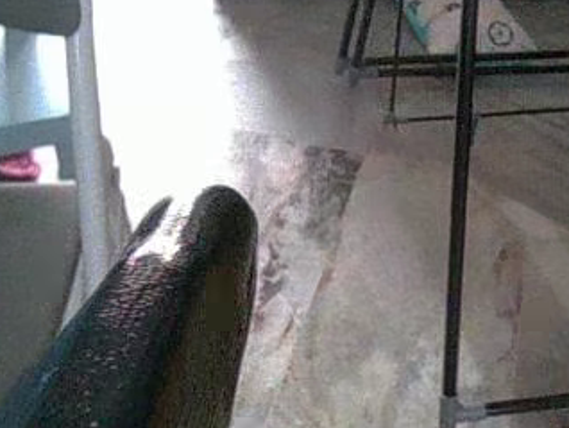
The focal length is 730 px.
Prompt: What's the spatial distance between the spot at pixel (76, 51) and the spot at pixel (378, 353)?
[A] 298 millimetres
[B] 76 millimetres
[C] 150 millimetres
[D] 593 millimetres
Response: D

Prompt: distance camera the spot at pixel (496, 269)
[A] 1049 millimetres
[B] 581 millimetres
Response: A

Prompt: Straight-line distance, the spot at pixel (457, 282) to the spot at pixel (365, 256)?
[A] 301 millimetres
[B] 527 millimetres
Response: A

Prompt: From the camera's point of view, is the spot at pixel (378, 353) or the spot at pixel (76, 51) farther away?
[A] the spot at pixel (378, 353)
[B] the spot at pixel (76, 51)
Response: A

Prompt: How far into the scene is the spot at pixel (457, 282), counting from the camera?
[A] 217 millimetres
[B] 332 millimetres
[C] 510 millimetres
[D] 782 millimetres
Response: D

